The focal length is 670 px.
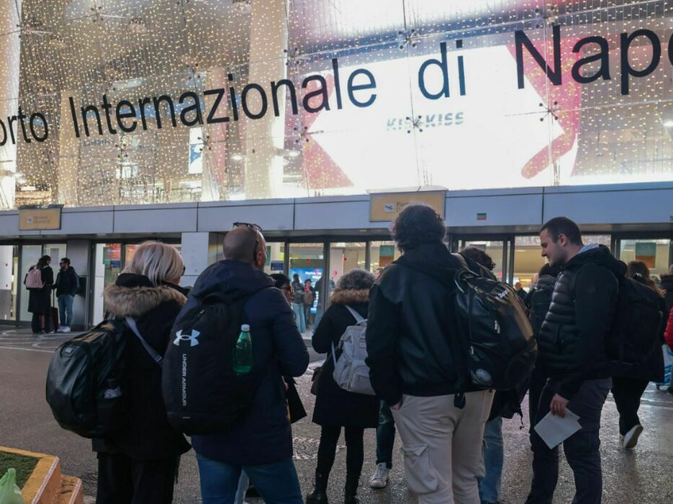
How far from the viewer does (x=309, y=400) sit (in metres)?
8.23

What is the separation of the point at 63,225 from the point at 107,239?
3.63 feet

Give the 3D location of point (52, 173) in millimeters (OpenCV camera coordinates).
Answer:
(-8014, -2219, 19219)

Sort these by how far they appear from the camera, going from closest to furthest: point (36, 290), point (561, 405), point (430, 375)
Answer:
point (430, 375) → point (561, 405) → point (36, 290)

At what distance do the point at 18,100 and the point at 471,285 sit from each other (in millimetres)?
20151

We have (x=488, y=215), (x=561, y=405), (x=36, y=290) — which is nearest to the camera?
(x=561, y=405)

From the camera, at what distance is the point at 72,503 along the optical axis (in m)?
3.49

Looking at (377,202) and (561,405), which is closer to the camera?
(561,405)

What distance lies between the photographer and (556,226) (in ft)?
12.7

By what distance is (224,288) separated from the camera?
291 centimetres

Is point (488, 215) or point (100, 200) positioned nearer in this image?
point (488, 215)

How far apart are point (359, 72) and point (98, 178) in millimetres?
8215

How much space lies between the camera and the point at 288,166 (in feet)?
51.0

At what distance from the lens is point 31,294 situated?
16336 millimetres

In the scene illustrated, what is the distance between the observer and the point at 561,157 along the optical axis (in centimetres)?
1257

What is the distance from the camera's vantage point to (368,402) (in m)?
4.36

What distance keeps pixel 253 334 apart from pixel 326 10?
1362 centimetres

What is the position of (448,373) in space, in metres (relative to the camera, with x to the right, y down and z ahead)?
(0.48, 0.53, 2.89)

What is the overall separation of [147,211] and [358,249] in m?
5.19

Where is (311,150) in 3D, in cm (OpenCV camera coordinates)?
(-57, -230, 1518)

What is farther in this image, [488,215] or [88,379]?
[488,215]

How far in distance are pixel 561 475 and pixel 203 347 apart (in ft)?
11.7

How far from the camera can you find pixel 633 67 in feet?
39.3
